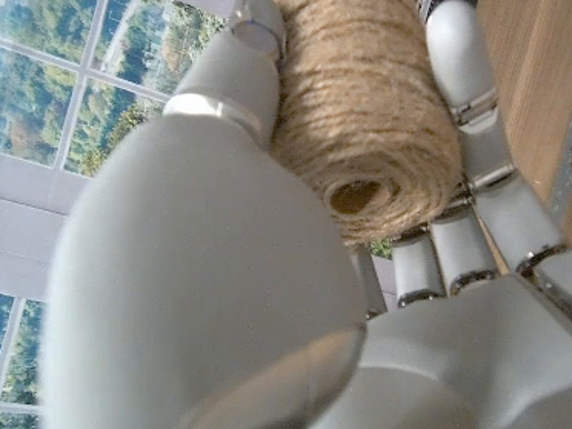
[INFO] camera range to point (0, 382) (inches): 19.6
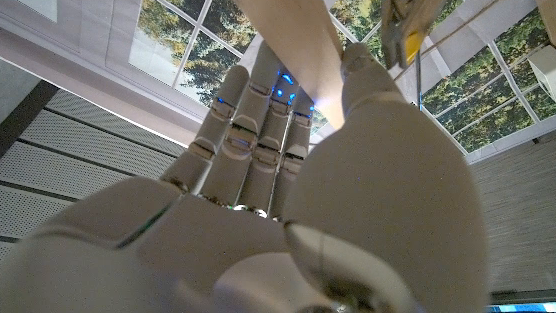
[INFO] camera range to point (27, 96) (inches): 45.5
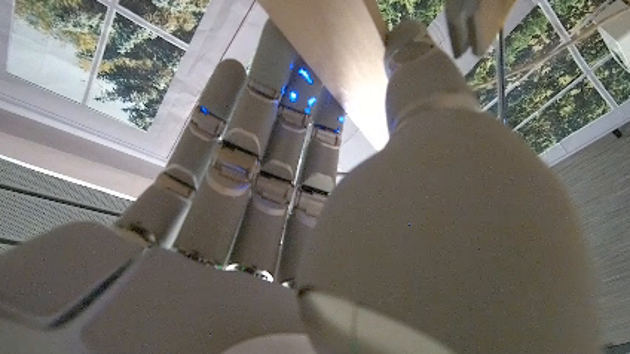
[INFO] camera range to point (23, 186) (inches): 47.0
